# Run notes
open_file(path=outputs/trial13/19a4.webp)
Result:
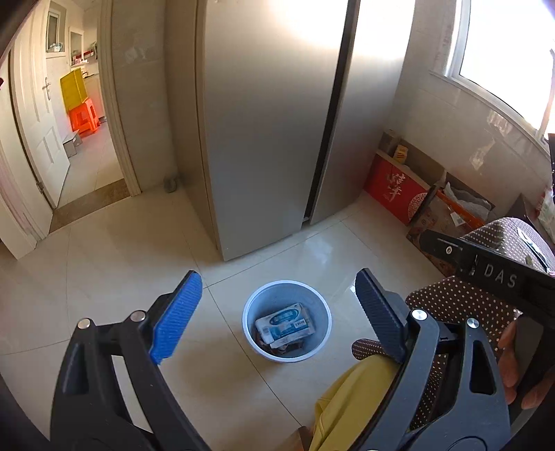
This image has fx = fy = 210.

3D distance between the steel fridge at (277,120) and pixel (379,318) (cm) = 59.6
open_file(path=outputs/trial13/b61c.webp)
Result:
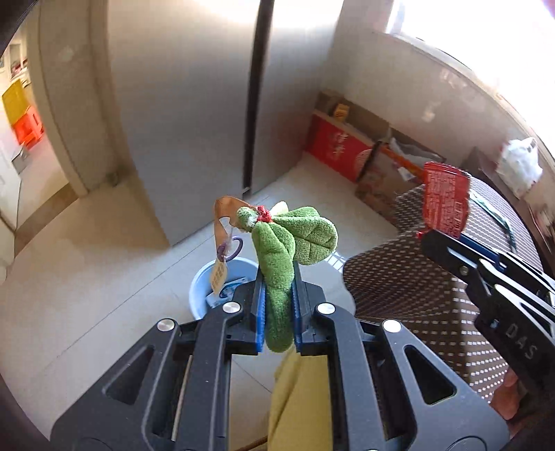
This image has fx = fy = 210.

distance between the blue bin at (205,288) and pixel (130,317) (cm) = 40.5
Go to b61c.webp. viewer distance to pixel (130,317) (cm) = 64.3
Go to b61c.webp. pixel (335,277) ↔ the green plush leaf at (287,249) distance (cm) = 91.5
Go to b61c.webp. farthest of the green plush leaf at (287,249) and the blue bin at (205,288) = blue bin
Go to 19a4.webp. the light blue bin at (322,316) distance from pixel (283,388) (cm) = 32.9
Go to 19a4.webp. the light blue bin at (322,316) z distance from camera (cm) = 57.5
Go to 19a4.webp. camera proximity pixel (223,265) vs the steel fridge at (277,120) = steel fridge at (277,120)
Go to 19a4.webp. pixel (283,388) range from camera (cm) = 56.9
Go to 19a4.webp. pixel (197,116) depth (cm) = 49.6
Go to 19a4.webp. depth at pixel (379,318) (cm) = 8.0
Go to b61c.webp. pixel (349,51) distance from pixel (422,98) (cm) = 54.2
